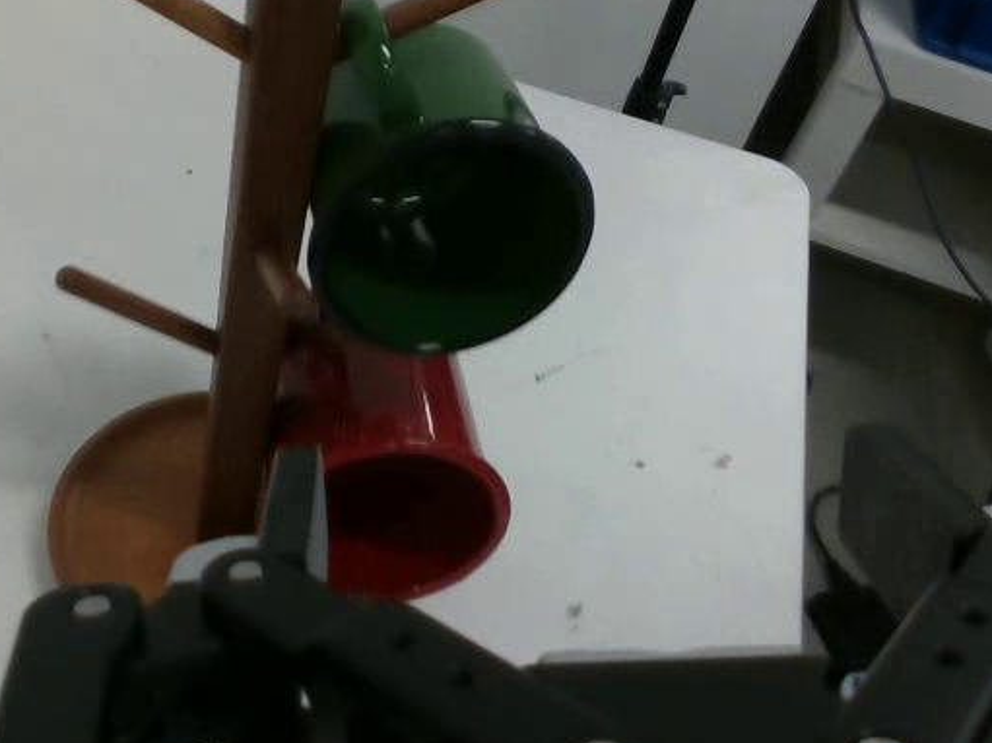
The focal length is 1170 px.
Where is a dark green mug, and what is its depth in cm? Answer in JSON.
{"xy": [453, 212], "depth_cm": 41.8}
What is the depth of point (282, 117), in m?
0.350
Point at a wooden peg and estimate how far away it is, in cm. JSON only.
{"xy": [74, 280], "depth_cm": 38.9}
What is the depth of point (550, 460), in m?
0.597
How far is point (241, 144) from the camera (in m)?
0.360
